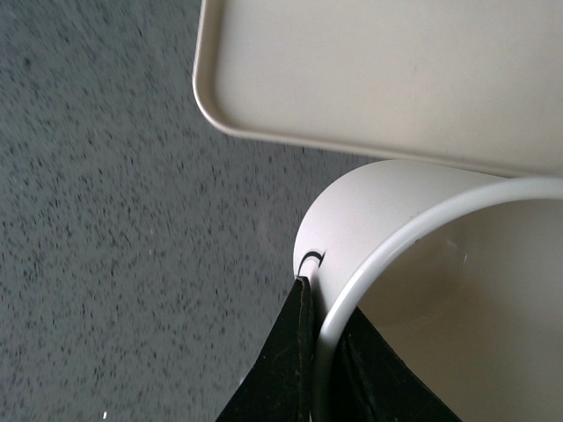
need distance pixel <62, 370> to pixel <418, 310>
(Unit: cm)
Answer:
roughly 22.3 centimeters
need distance pixel <510, 170> to pixel <88, 214>
(Unit: cm)
Answer:
roughly 29.3 centimeters
need distance pixel <304, 113> to pixel <274, 298>
(Unit: cm)
Answer:
roughly 12.7 centimeters
What depth does the camera see pixel <88, 214> at, in cm?
Answer:
Its depth is about 22.5 centimeters.
Depth estimate for pixel <274, 298>, please. (Unit: cm)
Answer:
It's roughly 24.0 centimeters from the lens.
